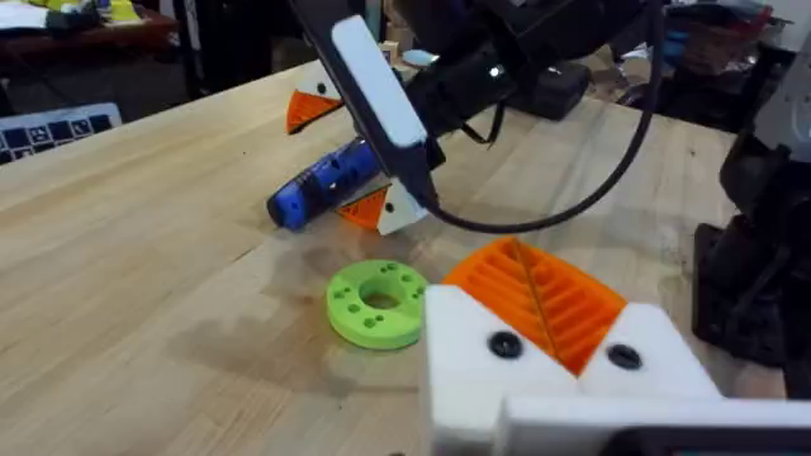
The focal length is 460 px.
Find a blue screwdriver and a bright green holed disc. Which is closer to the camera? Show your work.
Blue screwdriver: at (322, 184), depth ≈ 47.7 cm
Bright green holed disc: at (378, 302), depth ≈ 39.1 cm
Comparison: 39.1 < 47.7
Answer: bright green holed disc
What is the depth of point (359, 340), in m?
0.348
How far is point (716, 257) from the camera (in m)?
0.444
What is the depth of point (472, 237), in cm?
48.8
